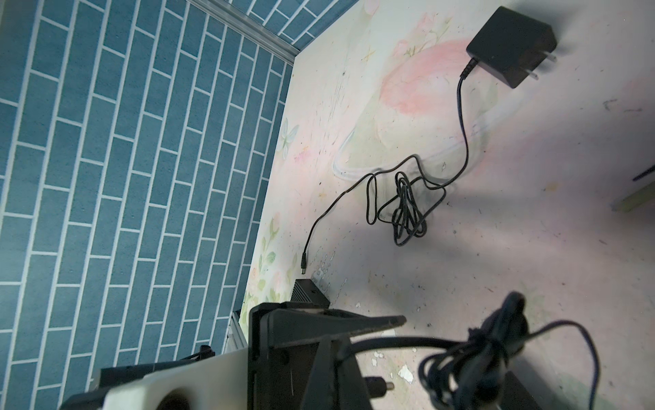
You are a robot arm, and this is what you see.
**Question:** Give me the range from the camera to pixel [450, 177]. A rough figure will do.
**Answer:** Around 23 cm.

**Question:** i need the depth for pixel [240, 221]
A rough figure will do.
**Answer:** It's 67 cm away.

**Question:** What's the depth of pixel [239, 264] in this frame? A rough figure will do.
**Answer:** It's 69 cm away.

**Question:** For pixel [163, 178] and pixel [376, 288], whose distance to the camera is larger?
**Answer:** It would be pixel [163, 178].

